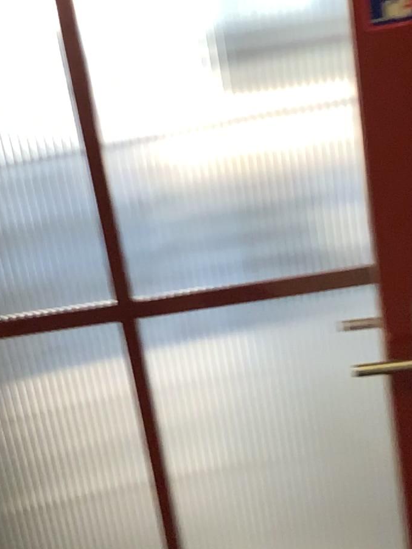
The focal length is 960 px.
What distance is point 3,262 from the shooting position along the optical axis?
1.45 meters

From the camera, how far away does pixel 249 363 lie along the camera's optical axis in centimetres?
314

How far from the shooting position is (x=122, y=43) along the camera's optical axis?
132 cm

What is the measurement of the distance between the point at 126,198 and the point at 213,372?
1.80m

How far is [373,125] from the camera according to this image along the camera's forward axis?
1.30 meters

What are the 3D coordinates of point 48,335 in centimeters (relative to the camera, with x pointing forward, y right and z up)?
(163, -26, -10)

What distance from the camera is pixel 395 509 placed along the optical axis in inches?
103

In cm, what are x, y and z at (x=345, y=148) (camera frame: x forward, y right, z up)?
(137, 20, 18)

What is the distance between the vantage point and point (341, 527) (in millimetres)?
2736

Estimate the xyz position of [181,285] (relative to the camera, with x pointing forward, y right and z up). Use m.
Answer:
(1.45, -0.04, -0.02)

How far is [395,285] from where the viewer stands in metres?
1.37

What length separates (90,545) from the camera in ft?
9.02

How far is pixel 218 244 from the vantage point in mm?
1437
